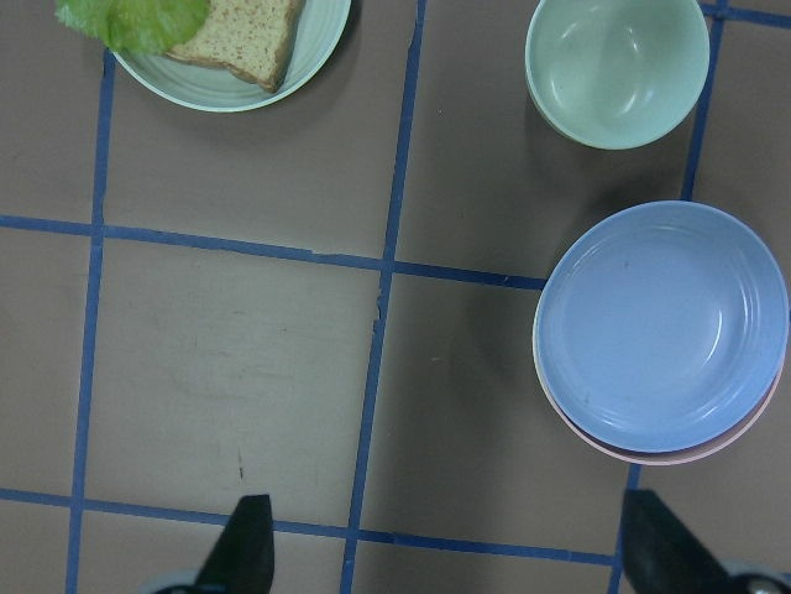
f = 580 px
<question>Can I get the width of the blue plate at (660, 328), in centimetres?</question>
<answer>20.6 cm</answer>
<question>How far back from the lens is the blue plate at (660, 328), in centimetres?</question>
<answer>48.8 cm</answer>
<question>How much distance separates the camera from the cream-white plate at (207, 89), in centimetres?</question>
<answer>45.8 cm</answer>
